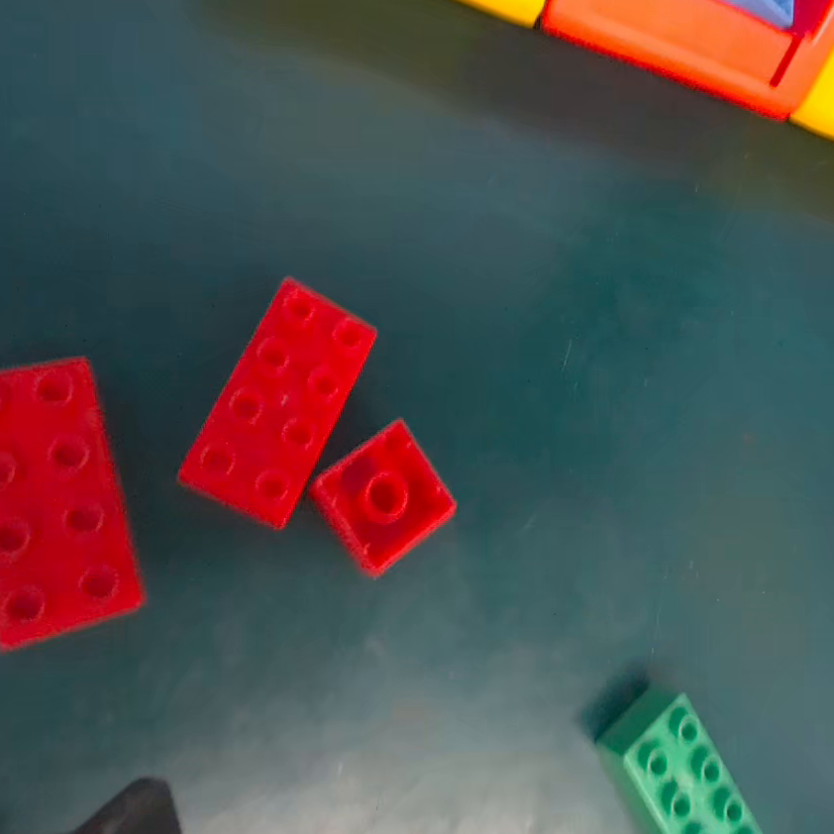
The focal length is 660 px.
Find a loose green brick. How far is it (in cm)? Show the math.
Location: (685, 796)
Edges: (644, 820), (728, 771)
Size in pixels = √((728 - 644)² + (820 - 771)²) = 97 px
Physical size ≈ 3.4 cm
Depth = focal length × physical size / size in pixels = 660 × 3.4 / 97 = 23.1 cm
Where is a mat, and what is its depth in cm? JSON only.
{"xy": [700, 385], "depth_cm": 28.2}
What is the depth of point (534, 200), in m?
0.264
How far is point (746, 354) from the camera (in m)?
0.295
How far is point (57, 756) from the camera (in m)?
0.178
